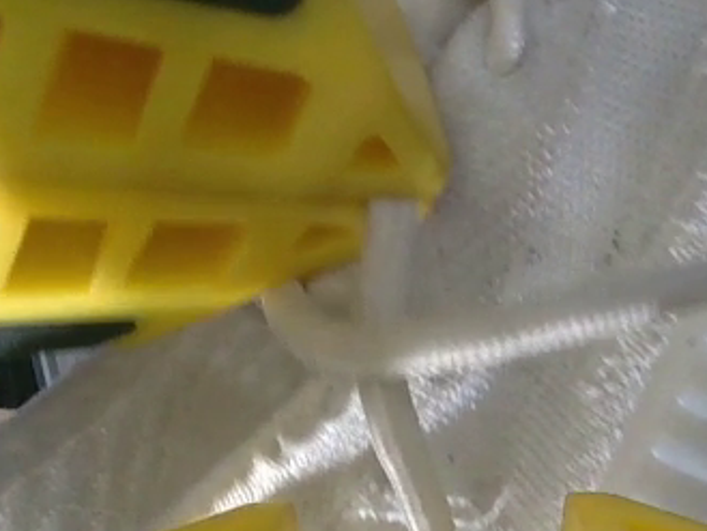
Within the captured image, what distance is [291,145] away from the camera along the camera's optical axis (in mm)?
78

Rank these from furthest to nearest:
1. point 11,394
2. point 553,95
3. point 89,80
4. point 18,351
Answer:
point 11,394 → point 553,95 → point 18,351 → point 89,80

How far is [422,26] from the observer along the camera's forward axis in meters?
0.107

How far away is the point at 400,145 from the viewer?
8.4 cm

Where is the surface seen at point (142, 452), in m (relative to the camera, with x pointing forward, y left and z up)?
(0.120, 0.029, -0.026)

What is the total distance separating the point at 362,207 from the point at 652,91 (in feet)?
0.145

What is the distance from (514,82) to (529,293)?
0.028 meters

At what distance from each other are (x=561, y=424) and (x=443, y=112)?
0.043m

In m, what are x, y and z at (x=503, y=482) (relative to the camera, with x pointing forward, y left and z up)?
(0.109, -0.020, -0.028)

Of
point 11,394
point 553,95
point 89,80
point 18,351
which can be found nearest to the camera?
point 89,80

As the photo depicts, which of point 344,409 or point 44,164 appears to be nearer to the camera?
point 44,164

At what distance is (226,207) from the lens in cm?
8.1

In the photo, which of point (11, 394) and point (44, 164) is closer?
point (44, 164)

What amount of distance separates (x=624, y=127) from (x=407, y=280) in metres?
0.037

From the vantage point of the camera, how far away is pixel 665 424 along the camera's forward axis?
0.105m

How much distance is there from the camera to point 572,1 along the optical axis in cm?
10.7

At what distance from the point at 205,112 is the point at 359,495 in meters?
0.054

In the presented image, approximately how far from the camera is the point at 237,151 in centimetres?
7.7

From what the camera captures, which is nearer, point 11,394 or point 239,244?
point 239,244

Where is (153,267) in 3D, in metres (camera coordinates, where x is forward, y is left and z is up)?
(0.086, 0.020, 0.000)

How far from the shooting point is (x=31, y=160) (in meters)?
0.068

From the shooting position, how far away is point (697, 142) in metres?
0.101

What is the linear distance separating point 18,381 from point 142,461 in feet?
0.942
